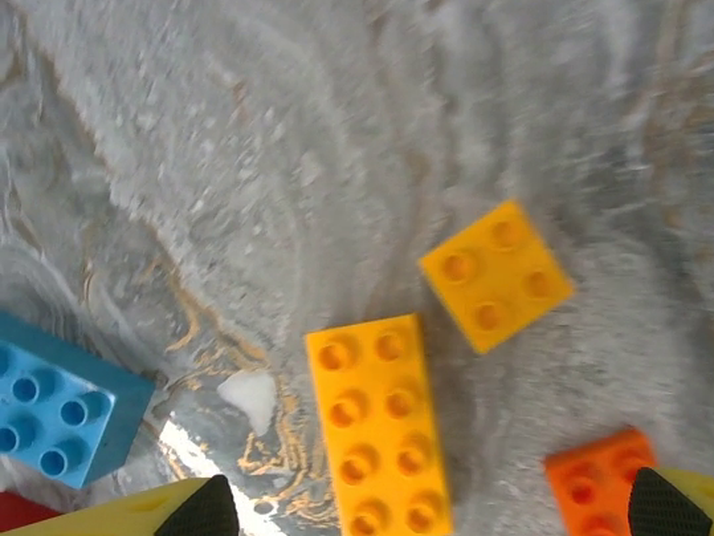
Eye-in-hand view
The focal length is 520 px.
The yellow-orange brick at x=368, y=369 is the destination. Which way should the blue brick at x=72, y=409 be pushed: left or right?
Answer:
Right.
With the orange brick at x=590, y=478 as the goal, is the required motion of the yellow-orange brick at x=368, y=369 to the left or to the right in the image?
Answer:
Right.
Regarding the picture, is the orange brick at x=590, y=478 down or up from the yellow-orange brick at x=368, y=369?
Answer:
Down.
